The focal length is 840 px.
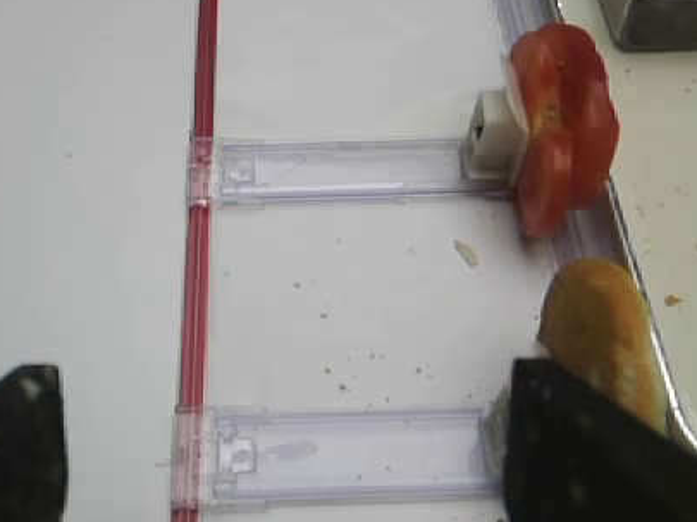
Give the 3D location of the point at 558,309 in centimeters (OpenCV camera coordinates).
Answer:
(7.4, 1.7, 30.6)

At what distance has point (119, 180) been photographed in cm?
39.1

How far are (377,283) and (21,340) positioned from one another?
0.154 metres

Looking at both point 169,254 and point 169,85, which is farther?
point 169,85

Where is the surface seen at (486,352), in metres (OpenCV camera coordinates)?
(0.057, 0.038, 0.360)

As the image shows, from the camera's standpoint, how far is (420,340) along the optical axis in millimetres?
360

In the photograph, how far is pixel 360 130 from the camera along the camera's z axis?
419 millimetres

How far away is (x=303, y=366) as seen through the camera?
13.82 inches

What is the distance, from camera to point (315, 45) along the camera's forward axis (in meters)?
0.445

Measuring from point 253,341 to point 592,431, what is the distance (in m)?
0.266

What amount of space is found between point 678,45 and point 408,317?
21.5 centimetres

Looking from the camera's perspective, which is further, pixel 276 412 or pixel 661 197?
pixel 661 197

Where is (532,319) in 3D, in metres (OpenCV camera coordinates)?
(0.078, 0.025, 0.368)

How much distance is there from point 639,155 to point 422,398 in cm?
16.6

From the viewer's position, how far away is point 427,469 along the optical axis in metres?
0.333

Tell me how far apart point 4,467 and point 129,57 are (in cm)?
37.0

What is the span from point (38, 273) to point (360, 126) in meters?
0.170

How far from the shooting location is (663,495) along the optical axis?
0.279 feet

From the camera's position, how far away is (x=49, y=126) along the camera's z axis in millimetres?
405

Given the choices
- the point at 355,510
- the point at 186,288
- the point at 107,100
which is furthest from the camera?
the point at 107,100

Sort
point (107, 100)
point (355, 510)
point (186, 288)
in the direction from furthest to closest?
point (107, 100)
point (186, 288)
point (355, 510)

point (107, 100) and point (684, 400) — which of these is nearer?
point (684, 400)

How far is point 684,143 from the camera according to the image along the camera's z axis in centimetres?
42.0
